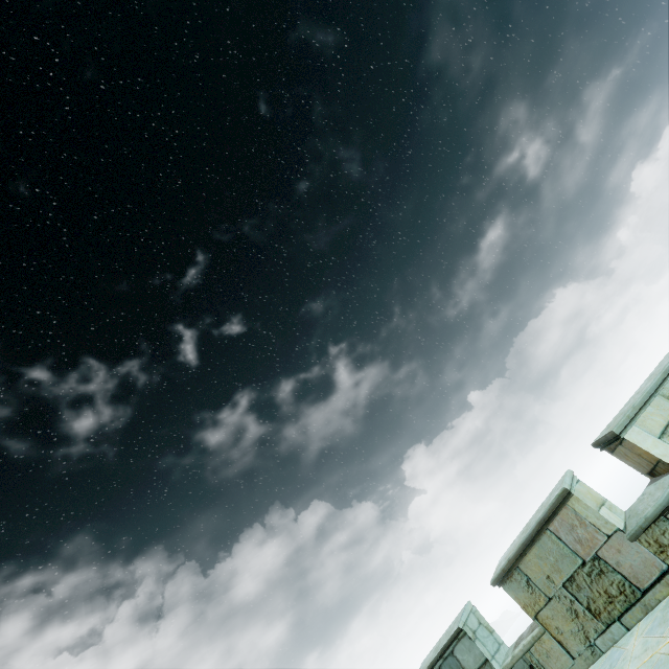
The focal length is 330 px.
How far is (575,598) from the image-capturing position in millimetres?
4961

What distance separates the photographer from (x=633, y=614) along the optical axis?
4.47 metres

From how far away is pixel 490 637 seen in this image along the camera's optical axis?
6297mm

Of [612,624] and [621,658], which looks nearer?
[621,658]

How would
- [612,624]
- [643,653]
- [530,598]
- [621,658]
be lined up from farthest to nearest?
[530,598] → [612,624] → [621,658] → [643,653]

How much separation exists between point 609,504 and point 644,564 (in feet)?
2.61

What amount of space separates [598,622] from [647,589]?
0.93 m

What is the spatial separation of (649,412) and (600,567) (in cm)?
239

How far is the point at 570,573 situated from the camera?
5.01 metres

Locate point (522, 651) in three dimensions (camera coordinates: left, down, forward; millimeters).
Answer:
(-3083, 5213, 5496)

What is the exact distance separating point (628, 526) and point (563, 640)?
2138mm

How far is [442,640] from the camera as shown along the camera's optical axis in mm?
6895

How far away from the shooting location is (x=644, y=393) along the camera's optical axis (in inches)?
208

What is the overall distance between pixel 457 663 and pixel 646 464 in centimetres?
508

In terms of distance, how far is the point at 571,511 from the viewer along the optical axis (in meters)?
5.00

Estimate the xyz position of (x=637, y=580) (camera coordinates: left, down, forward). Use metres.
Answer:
(-4.02, 3.27, 4.45)

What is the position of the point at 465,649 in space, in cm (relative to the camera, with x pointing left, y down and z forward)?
(-244, 586, 622)

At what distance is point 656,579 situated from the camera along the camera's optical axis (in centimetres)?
430

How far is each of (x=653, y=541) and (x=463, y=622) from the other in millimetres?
3851

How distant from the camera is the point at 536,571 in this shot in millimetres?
5348

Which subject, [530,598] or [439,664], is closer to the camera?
[530,598]

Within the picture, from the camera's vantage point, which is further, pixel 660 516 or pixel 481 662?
pixel 481 662

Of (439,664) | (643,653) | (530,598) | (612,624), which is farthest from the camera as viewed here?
(439,664)
